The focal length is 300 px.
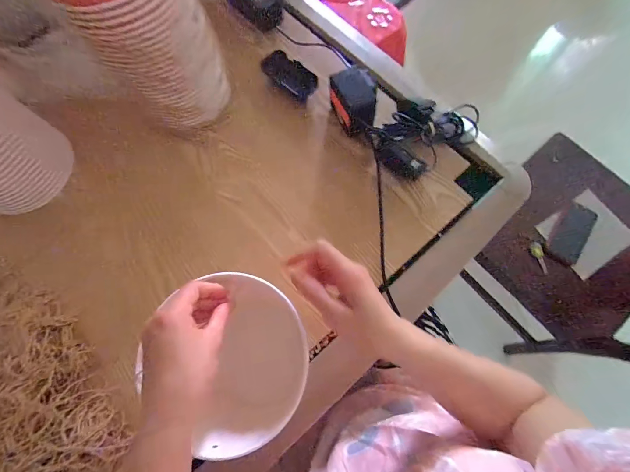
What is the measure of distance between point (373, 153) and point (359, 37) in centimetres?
29.7

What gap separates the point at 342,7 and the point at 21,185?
0.870 meters

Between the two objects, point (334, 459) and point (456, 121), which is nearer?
point (334, 459)

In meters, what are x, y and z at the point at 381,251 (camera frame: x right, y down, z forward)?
(0.096, 0.023, 0.437)

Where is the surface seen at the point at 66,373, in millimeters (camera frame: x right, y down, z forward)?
(-319, 176, 389)

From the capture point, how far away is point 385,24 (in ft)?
2.744

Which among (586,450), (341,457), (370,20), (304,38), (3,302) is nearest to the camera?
(586,450)

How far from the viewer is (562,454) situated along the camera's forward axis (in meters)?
0.233

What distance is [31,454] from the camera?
347 mm

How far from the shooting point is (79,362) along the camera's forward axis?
1.314ft

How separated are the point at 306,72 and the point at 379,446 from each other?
57.9 cm

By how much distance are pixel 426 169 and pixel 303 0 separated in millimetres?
458

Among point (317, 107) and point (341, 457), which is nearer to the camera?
point (341, 457)

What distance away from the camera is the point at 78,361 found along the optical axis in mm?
400

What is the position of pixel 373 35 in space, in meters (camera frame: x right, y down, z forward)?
(0.157, -0.540, 0.815)

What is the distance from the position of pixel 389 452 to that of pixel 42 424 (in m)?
0.409

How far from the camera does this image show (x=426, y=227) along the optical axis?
456mm

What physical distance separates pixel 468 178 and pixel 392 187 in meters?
0.119

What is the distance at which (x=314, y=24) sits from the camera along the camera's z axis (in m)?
0.589

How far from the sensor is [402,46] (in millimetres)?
838

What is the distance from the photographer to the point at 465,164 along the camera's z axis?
475 mm

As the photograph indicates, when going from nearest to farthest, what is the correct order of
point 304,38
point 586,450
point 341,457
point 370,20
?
point 586,450
point 341,457
point 304,38
point 370,20

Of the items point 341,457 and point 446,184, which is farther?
point 446,184
